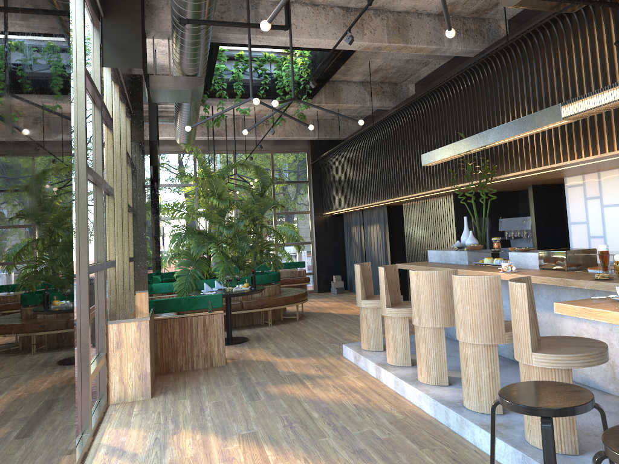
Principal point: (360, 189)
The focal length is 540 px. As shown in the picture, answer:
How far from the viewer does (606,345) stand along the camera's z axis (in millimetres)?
3200

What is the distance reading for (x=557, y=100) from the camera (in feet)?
18.1

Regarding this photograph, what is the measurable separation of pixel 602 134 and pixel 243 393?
13.6ft

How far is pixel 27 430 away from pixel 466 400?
133 inches

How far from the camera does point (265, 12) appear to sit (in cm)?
669

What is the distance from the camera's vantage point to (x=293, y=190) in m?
14.2

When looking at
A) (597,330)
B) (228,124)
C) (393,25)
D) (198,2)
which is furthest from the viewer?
(228,124)

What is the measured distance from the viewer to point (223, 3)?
6537mm

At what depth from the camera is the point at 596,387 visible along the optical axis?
421 centimetres

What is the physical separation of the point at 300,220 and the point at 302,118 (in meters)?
5.09

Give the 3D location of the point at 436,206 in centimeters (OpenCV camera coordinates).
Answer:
(129, 29, 916)

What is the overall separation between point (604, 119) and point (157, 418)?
15.6 ft

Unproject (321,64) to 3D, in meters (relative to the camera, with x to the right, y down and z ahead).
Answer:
(-0.42, -1.33, 5.74)

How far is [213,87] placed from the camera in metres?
9.06

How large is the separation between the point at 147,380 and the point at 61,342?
4248 millimetres

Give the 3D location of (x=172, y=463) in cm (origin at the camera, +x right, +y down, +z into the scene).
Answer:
(-127, 185, 363)

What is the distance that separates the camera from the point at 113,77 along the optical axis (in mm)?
5372

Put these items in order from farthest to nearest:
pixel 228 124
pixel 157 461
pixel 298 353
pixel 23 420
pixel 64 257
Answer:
pixel 228 124
pixel 298 353
pixel 157 461
pixel 64 257
pixel 23 420

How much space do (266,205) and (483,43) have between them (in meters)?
4.95

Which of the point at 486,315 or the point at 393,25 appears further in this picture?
the point at 393,25

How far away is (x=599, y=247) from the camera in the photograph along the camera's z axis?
156 inches

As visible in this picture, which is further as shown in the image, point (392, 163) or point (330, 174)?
point (330, 174)

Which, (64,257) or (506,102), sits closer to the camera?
(64,257)
